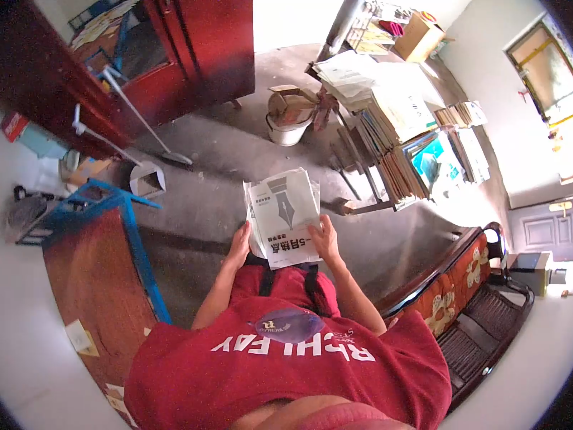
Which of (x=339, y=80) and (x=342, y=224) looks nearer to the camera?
(x=339, y=80)

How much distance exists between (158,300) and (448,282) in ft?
5.49

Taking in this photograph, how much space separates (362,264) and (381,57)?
1871 millimetres

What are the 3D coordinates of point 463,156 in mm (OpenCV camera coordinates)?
(769, -242, 690)

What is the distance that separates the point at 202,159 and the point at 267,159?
455 mm

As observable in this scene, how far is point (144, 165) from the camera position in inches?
46.90

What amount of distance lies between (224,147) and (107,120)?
2.665ft

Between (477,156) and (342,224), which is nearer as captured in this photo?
(477,156)

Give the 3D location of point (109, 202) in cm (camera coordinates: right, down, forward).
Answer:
(-85.4, -5.8, 80.7)

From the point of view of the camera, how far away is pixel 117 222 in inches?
32.50

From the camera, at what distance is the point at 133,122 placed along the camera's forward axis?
98.4 cm

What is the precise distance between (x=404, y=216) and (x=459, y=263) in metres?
0.56

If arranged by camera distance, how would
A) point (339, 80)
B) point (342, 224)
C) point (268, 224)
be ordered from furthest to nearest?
1. point (342, 224)
2. point (339, 80)
3. point (268, 224)

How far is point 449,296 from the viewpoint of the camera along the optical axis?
1034 millimetres

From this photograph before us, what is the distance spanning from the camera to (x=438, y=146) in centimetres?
69.5

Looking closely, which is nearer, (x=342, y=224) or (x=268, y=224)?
(x=268, y=224)

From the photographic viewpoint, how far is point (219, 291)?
0.48m

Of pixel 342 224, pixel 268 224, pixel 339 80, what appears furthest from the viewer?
pixel 342 224

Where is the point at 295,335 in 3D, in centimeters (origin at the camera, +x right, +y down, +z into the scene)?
(1.5, 18.0, 29.3)

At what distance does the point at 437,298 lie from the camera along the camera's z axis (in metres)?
1.03

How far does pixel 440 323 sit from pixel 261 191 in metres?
1.36

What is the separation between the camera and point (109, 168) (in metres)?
1.19

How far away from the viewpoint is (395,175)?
0.84m
